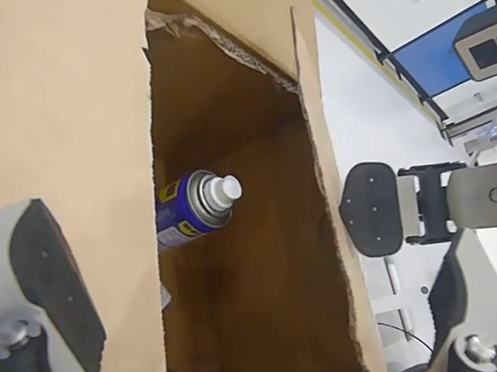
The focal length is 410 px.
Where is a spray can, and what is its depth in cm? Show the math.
Pixel: (194, 207)
Edges: (182, 177), (208, 233)
Size in pixels = √((208 − 182)² + (233 − 177)²) = 62 px
Real size ≈ 4.4 cm
Distance = focal length × real size ÷ size in pixels = 410 × 4.4 ÷ 62 = 29.1 cm
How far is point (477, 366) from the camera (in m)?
0.078
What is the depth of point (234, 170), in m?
0.389
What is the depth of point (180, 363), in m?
0.348
